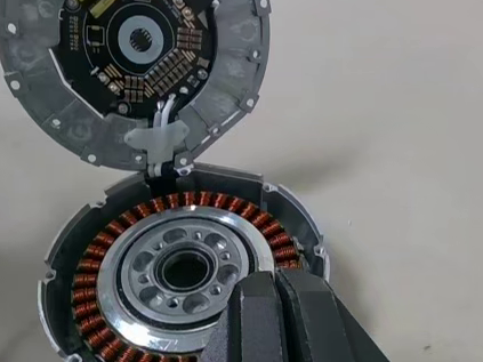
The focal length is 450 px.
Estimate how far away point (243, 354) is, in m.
0.068
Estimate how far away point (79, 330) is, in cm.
14.2
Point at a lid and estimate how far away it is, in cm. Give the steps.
Position in the image: (134, 59)
Opposite edges: (3, 68), (265, 68)
Apparent size = 265 − 3 = 262 px
True size ≈ 8.7 cm
Depth = focal length × true size ÷ apparent size = 450 × 8.7 ÷ 262 = 14.9 cm
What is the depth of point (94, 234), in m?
0.164
